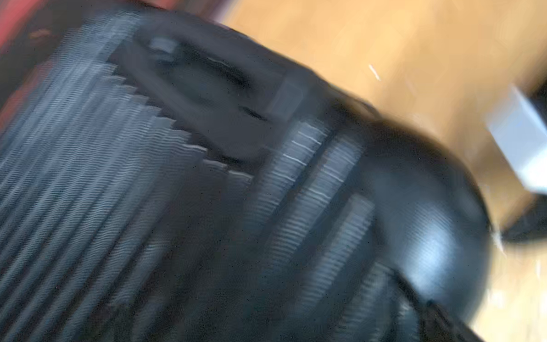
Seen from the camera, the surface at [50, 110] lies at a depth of 25.1 cm.
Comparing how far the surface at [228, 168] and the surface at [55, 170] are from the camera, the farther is the surface at [55, 170].
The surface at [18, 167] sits 24.6 cm from the camera.
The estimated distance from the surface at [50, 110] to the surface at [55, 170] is 6.1 cm.
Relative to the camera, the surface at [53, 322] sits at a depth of 18.2 cm.
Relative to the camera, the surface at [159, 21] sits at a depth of 22.7 cm.
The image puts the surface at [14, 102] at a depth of 39.5 cm.
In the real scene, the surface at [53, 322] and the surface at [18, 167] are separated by 13.5 cm, point to point.
